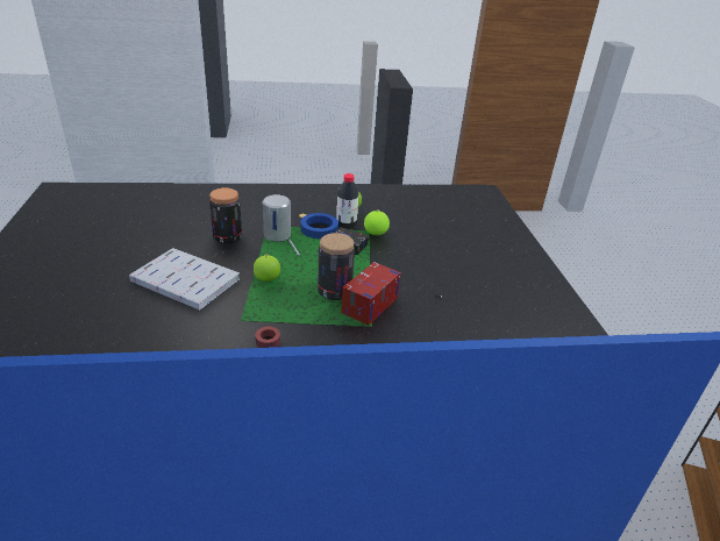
In this image, the depth of the can near x=277, y=218 is roughly 1.45 meters.
In the real scene, the book near x=185, y=278 and the point at x=200, y=520 are separated by 0.54 meters, point to point.
From the lens, the bottle near x=347, y=203 is about 1.54 meters away.
For the jar near x=335, y=264 versus the point at x=350, y=232, the deeper object is the point at x=350, y=232.
From where the picture was taken, the book near x=185, y=278 is about 1.30 meters away.
